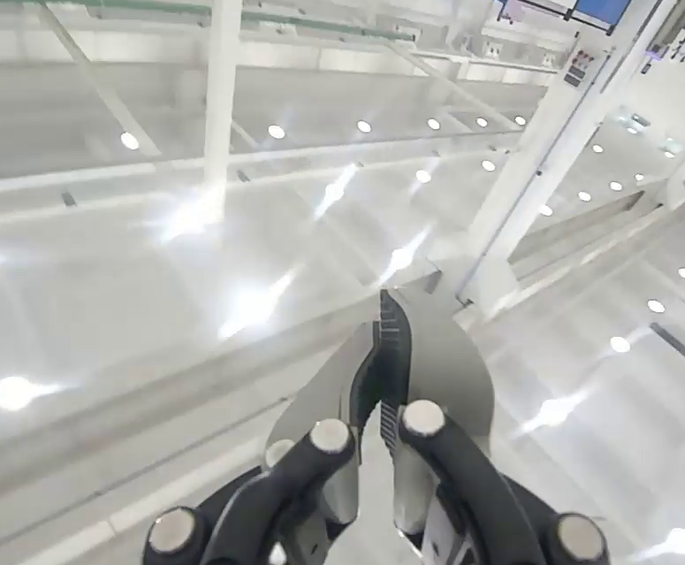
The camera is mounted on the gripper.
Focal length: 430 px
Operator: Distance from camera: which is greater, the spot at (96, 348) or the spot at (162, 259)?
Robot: spot at (162, 259)
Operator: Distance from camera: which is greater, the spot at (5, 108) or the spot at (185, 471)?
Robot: spot at (5, 108)
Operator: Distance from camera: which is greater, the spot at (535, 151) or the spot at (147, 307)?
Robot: spot at (535, 151)
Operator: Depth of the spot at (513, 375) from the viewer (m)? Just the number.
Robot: 4.78
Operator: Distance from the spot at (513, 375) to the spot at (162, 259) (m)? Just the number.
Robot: 4.11
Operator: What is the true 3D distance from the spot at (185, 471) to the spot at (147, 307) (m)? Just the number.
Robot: 1.61
